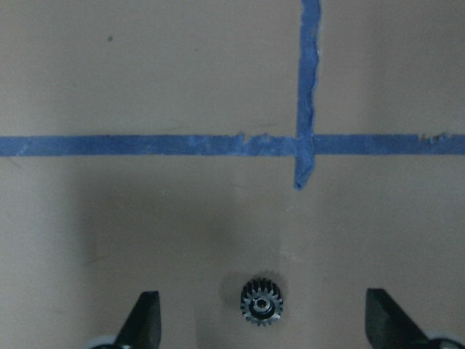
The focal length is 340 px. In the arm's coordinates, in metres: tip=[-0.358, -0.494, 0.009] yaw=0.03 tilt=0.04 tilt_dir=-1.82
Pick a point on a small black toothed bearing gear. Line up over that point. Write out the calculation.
Small black toothed bearing gear: at (260, 296)
Spot straight below the gripper: (258, 282)
Gap right in the image ≈ 0.001 m
Gap up in the image ≈ -0.007 m
Image right, in the arm's axes = (cos(yaw), sin(yaw)) = (cos(0.03), sin(0.03)) = (1.000, 0.030)
Image up, in the arm's axes = (-sin(yaw), cos(yaw)) = (-0.030, 1.000)
Move = gap right × image right + gap up × image up = 0.001 × (1.000, 0.030) + (-0.007) × (-0.030, 1.000) = (0.001, -0.007) m
New position = tip + move = (-0.358, -0.494) + (0.001, -0.007) = (-0.357, -0.501) m
Length of the move = √(0.001² + (-0.007)²) = 0.007 m
Already lined up (within 0.02 m)? 0.007 < 0.02, so yes
